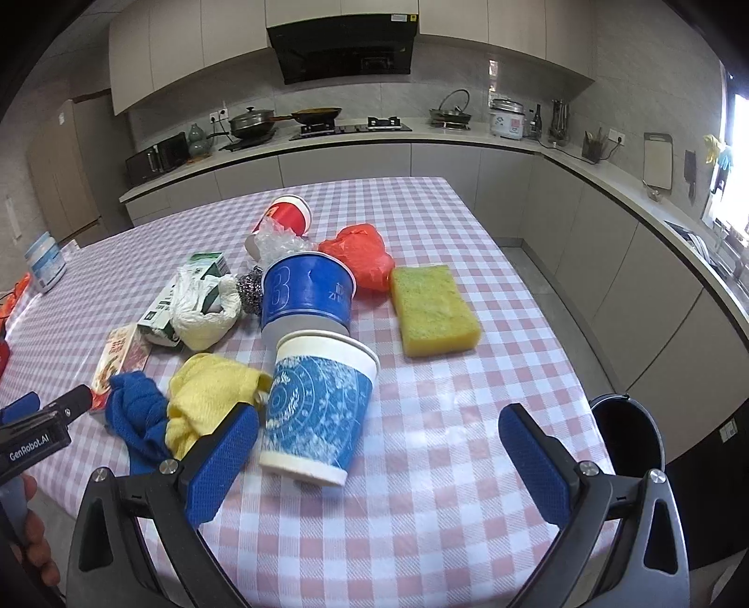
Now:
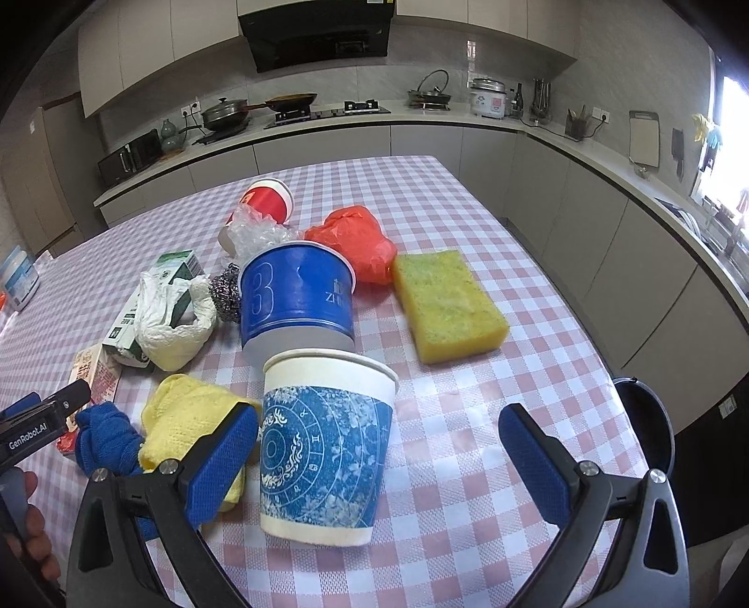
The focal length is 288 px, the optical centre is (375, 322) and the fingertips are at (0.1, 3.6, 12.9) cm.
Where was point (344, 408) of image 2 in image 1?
[332, 373]
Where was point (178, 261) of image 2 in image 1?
[209, 261]
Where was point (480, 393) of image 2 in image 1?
[452, 383]
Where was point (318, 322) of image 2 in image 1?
[321, 313]
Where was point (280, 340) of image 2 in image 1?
[291, 326]
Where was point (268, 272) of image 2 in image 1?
[285, 274]
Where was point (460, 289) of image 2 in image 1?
[444, 297]
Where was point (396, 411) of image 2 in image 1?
[379, 390]
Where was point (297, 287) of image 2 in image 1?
[307, 286]
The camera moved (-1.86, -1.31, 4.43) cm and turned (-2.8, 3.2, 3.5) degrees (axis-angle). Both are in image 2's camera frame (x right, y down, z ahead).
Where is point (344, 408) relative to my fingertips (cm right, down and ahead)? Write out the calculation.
Match in image 1: (332, 373)
Lens distortion: small
Without the rotation = (332, 373) rotated by (2.8, -3.2, -3.5) degrees = (319, 362)
Disparity in y = 362 − 408 = -46 px
Pixels from centre = 362 − 322 = 40 px
Depth = (focal length × move down − pixels from centre × move ahead) ÷ disparity = (288 × (-1.31) − 40 × 4.43) ÷ (-46) = (-377.28 − 177.2) ÷ (-46) = -554.48 ÷ (-46) = 12.1 cm
Right of the camera = (x − centre x) × depth ÷ focal length = (344 − 375) × 12.1 ÷ 288 = -1.3 cm
Down from the camera = (y − centre y) × depth ÷ focal length = (408 − 322) × 12.1 ÷ 288 = 3.6 cm
Offset = (right, down, depth) − fingertips = (-1.3, 3.6, 12.1) − (0.1, 3.6, 12.9) = (-1.4, 0.0, -0.8) cm
Between the fingers? yes
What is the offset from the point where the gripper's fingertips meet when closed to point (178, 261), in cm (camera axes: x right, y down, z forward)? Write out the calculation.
Match in image 1: (209, 261)
Lens distortion: too large to triangulate
Depth by eye ≈ 23.8 cm
Right of the camera ≈ -20.1 cm
Down from the camera ≈ -6.2 cm
Offset = (right, down, depth) − fingertips = (-20.1, -6.2, 23.8) − (0.1, 3.6, 12.9) = (-20.2, -9.8, 10.9) cm
Between the fingers? no
